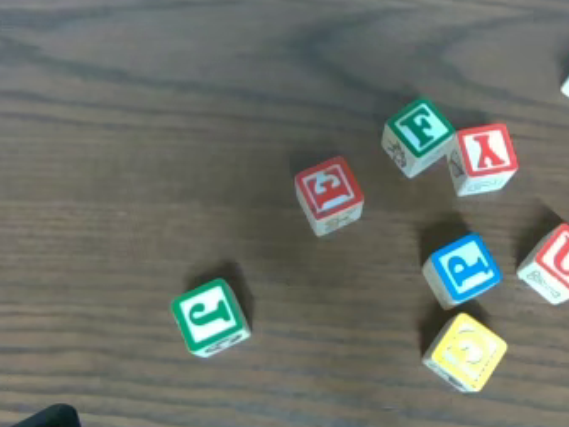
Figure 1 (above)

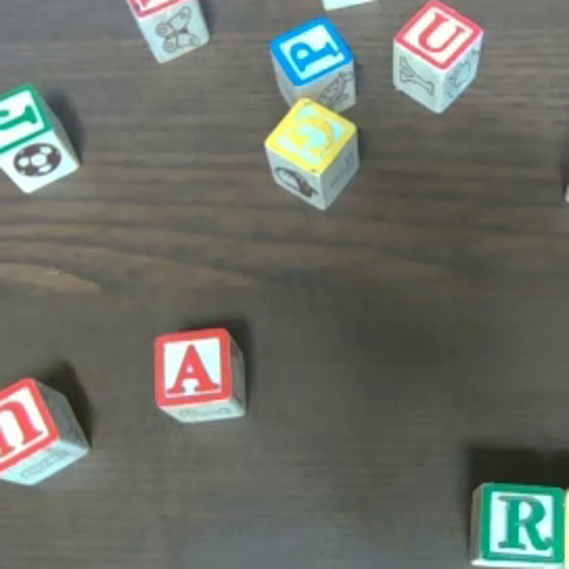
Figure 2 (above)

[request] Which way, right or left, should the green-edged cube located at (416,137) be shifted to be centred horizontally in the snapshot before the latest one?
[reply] Left.
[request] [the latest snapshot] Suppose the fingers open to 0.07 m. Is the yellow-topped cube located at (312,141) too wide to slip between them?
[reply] No.
